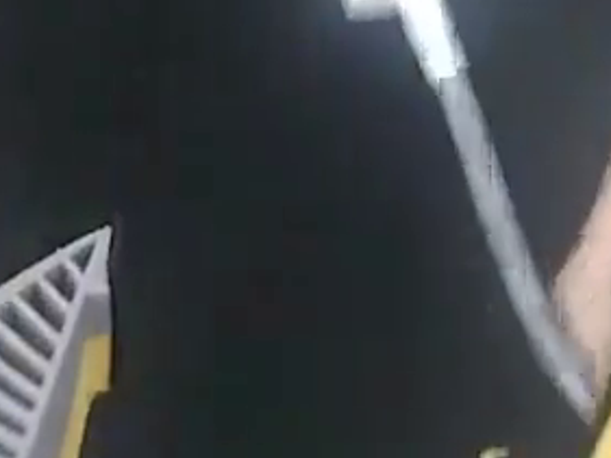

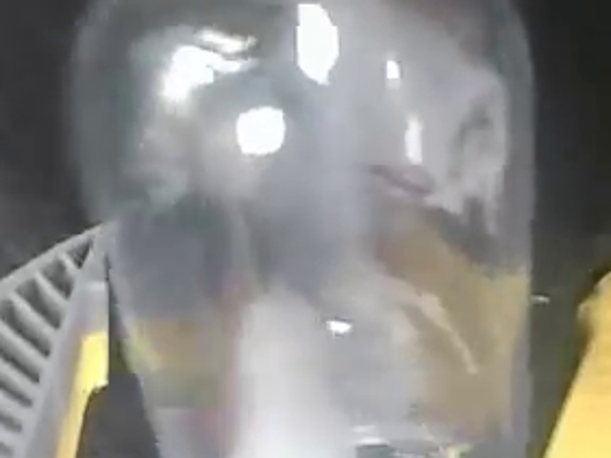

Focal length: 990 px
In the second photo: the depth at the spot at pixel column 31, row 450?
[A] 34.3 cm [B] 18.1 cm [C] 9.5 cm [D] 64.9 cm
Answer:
C
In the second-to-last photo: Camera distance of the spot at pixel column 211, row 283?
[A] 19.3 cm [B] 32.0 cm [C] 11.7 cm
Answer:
A
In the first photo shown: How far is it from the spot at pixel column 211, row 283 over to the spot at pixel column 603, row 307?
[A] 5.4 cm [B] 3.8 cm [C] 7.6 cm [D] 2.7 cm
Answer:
C
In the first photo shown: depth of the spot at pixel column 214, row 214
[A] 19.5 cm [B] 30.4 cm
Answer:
A
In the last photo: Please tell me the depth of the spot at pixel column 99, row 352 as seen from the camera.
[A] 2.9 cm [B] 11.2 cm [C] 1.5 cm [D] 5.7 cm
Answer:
B
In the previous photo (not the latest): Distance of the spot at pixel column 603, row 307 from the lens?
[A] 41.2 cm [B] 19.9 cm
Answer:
B
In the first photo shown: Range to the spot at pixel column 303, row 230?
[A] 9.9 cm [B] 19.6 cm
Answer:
B
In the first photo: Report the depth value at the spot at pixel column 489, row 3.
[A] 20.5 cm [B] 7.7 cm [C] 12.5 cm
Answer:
A
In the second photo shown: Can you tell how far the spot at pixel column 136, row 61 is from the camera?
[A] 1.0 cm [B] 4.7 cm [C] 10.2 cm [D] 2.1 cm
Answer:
C
